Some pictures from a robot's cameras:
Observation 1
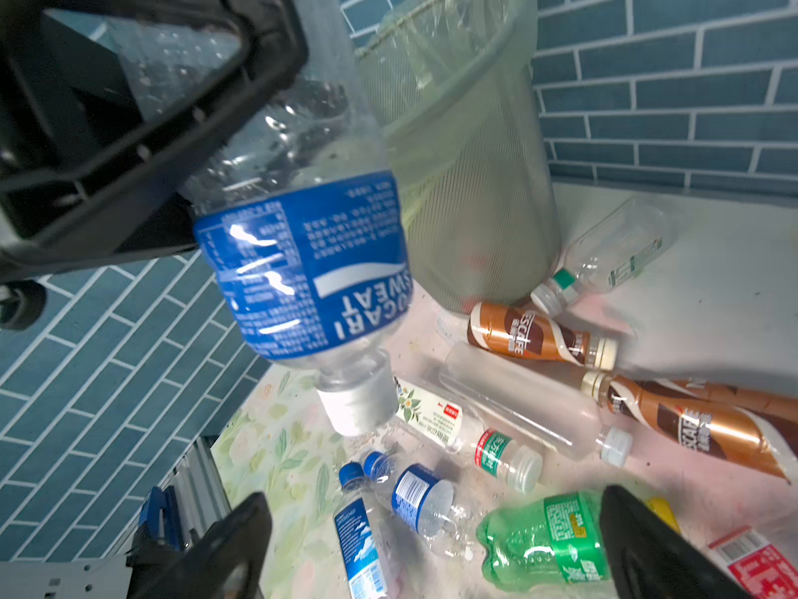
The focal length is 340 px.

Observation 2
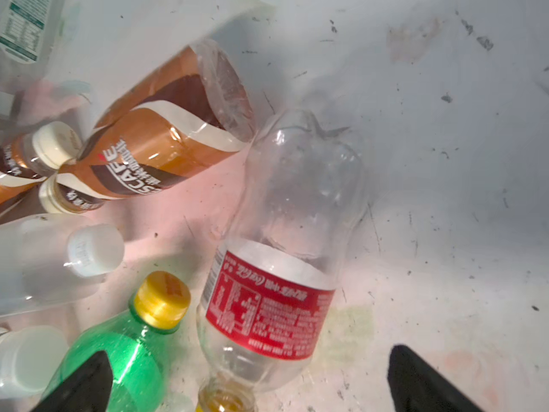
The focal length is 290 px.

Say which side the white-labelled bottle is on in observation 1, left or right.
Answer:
right
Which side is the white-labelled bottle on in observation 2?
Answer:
left
